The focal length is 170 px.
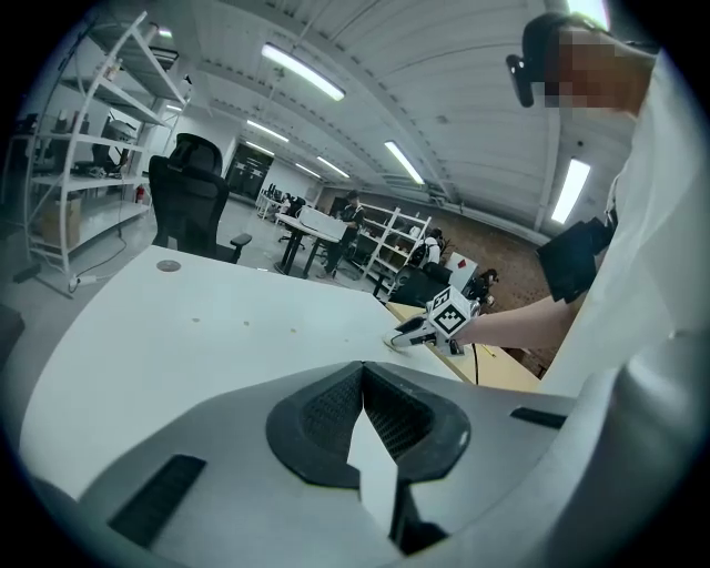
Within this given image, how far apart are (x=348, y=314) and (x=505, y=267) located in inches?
143.77

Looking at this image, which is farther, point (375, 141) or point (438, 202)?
point (438, 202)

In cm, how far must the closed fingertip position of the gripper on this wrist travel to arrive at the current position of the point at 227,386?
19.6

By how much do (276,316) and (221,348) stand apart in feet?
0.46

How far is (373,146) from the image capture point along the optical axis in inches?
121.75

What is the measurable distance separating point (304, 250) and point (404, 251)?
8.024 ft

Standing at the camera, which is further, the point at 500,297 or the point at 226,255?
the point at 500,297

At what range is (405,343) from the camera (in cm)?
39.3

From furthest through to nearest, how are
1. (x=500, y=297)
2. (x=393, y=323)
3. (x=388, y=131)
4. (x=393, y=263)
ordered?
(x=393, y=263) > (x=500, y=297) > (x=388, y=131) > (x=393, y=323)

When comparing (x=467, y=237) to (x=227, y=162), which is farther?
(x=227, y=162)

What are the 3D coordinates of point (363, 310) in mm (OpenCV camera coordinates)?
(16, 98, 570)

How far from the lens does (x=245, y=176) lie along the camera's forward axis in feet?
14.90

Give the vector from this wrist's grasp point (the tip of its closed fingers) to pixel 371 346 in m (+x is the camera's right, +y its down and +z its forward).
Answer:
(0.023, 0.107, 0.286)

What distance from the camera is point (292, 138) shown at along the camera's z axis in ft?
12.35

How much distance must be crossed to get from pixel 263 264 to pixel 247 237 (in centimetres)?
143.4

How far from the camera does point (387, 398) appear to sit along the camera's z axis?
3.05 inches

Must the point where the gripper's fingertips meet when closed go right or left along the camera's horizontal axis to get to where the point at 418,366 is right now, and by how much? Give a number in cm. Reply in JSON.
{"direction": "right", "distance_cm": 15.1}

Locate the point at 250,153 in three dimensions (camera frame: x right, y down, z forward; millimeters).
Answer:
(-3644, -4315, 4229)

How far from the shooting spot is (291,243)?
2531 mm

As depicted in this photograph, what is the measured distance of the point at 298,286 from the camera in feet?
1.64

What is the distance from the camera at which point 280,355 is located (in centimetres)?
24.9

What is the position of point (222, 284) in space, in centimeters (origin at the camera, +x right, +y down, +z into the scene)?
(-30.9, 0.6, 32.0)

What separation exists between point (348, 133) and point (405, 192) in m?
2.07

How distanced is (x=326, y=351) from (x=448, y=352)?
28.8cm

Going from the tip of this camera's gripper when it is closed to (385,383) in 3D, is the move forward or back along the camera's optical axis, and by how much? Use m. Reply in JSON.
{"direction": "back", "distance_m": 0.029}

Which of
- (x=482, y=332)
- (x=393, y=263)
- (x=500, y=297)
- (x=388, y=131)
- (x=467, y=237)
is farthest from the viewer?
(x=393, y=263)

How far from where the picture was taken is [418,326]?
0.42m
